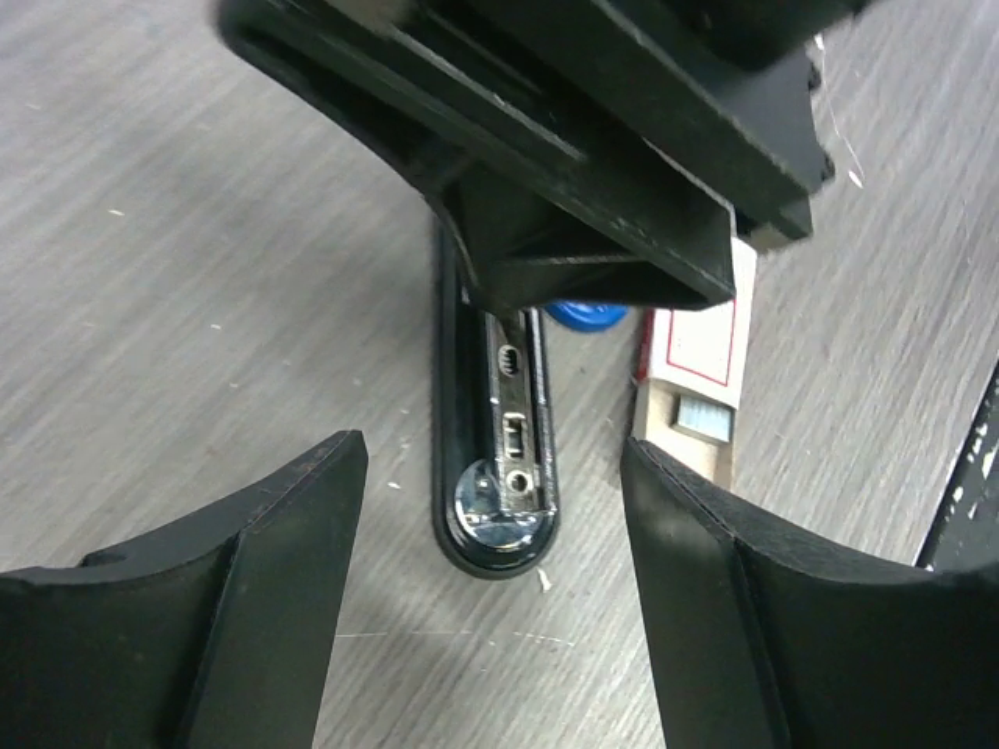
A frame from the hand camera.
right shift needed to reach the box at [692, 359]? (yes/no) Yes.
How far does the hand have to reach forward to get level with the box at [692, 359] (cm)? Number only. 6.1
